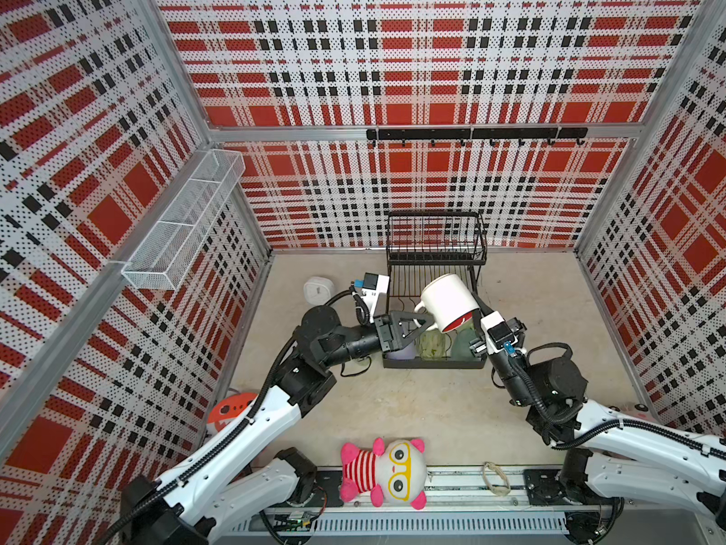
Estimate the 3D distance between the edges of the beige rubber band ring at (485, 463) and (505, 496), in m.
0.073
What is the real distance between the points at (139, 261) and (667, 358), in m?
1.247
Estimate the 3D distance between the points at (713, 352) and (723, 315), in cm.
8.8
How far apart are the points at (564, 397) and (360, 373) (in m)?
0.337
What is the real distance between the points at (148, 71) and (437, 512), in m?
1.157
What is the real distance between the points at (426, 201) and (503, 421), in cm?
71.6
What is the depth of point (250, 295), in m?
1.161
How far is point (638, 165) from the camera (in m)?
0.965
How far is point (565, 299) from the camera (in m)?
1.100
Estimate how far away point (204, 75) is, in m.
0.818
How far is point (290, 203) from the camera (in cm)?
112.9
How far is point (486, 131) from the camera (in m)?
0.911
